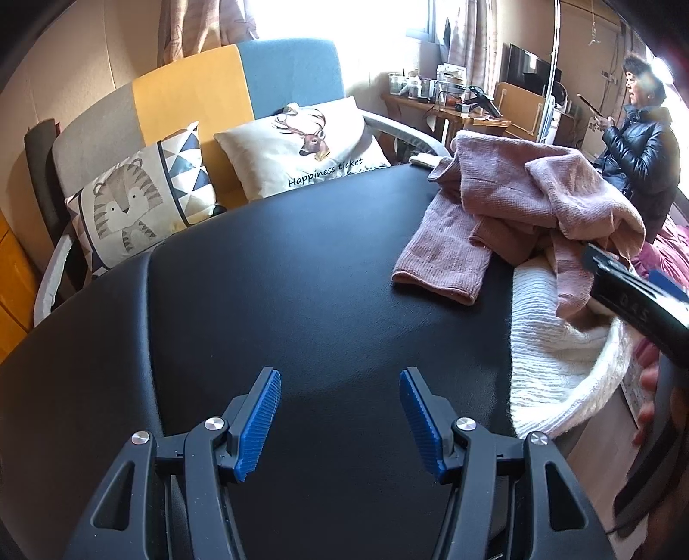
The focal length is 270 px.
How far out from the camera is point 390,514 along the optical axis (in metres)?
0.16

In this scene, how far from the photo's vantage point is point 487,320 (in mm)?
273

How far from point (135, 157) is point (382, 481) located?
0.94 metres

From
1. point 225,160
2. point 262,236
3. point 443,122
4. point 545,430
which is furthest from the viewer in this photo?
point 443,122

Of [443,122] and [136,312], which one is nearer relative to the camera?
[136,312]

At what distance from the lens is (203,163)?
697 millimetres

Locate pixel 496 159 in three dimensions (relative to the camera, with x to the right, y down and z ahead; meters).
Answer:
(0.243, -0.218, 0.317)

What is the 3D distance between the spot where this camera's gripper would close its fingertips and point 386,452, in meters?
0.12

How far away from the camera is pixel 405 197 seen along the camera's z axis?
428 millimetres

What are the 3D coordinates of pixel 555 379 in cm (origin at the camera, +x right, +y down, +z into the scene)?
(23.2, 8.6, 20.7)

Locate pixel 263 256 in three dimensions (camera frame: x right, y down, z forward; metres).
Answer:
(-0.103, -0.058, 0.346)

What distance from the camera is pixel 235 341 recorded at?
269mm

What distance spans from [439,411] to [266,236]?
13.66 inches

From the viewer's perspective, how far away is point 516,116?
4.232 ft

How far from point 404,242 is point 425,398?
11.61 inches

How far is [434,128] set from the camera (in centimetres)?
137.3

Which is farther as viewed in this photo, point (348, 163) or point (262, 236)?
point (348, 163)

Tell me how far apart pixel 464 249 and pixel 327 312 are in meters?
0.21

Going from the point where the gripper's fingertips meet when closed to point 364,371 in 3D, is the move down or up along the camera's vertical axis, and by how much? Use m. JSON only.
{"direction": "down", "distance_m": 0.034}

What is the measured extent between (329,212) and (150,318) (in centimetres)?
30.9

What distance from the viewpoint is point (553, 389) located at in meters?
0.20

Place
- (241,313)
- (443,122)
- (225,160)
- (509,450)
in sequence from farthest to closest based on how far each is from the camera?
1. (443,122)
2. (225,160)
3. (241,313)
4. (509,450)

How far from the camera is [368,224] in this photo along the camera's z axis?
0.38 m

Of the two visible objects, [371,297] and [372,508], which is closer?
[372,508]

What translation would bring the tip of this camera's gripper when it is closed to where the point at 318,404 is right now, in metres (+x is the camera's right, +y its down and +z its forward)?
(-0.020, 0.061, 0.098)

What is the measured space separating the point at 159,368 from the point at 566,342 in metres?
0.47

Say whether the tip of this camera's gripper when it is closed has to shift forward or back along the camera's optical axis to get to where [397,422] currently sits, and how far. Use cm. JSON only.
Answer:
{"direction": "forward", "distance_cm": 8.4}
